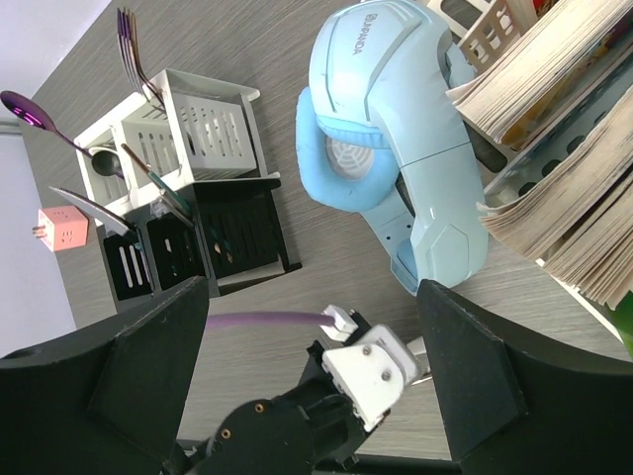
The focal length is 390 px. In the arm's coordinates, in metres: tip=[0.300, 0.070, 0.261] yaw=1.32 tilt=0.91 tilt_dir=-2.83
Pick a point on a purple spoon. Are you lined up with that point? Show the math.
Purple spoon: at (21, 106)
Spot straight below the gripper: (469, 226)
Error right in the image ≈ -0.418 m
Error up in the image ≈ 0.118 m
Image right, in the arm's axes = (cos(yaw), sin(yaw)) = (cos(1.32), sin(1.32)) = (0.248, 0.969)
Image up, in the arm's axes = (-sin(yaw), cos(yaw)) = (-0.969, 0.248)
Move = error right × image right + error up × image up = -0.418 × (0.248, 0.969) + 0.118 × (-0.969, 0.248) = (-0.218, -0.376) m
Goal = tip + move = (0.300, 0.070) + (-0.218, -0.376) = (0.082, -0.306) m
Distance to move = √((-0.218)² + (-0.376)²) = 0.435 m
Lined up (within 0.02 m)? 0.435 ≥ 0.02, so no
